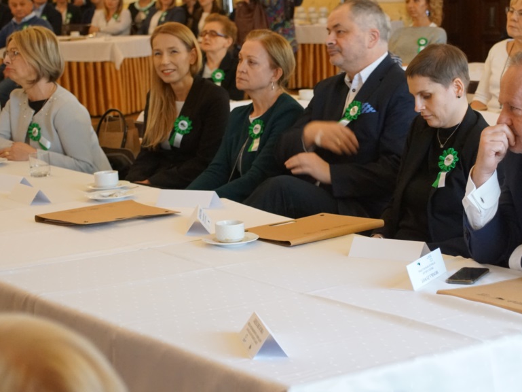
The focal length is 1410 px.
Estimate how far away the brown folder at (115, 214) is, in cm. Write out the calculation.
Opposite edges: (35, 220), (177, 211)
True size across the view ≈ 43.9 cm
Size in the image = sqrt((177 - 35)^2 + (220 - 211)^2) = 142 px
Distance = focal length * true size / size in the image = 1410 * 43.9 / 142 = 435.9 cm
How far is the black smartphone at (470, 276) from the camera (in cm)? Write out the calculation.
Opposite edges: (445, 281), (489, 269)
True size across the view ≈ 11.2 cm
Size in the image = sqrt((489 - 445)^2 + (281 - 269)^2) = 46 px
Distance = focal length * true size / size in the image = 1410 * 11.2 / 46 = 343.3 cm
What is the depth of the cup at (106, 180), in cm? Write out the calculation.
Opposite edges: (94, 179), (118, 179)
True size across the view ≈ 8.5 cm
Size in the image = 118 - 94 = 24 px
Distance = focal length * true size / size in the image = 1410 * 8.5 / 24 = 499.4 cm
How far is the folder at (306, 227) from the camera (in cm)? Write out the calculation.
Opposite edges: (246, 230), (383, 222)
True size across the view ≈ 39.4 cm
Size in the image = sqrt((383 - 246)^2 + (230 - 222)^2) = 137 px
Distance = focal length * true size / size in the image = 1410 * 39.4 / 137 = 405.5 cm
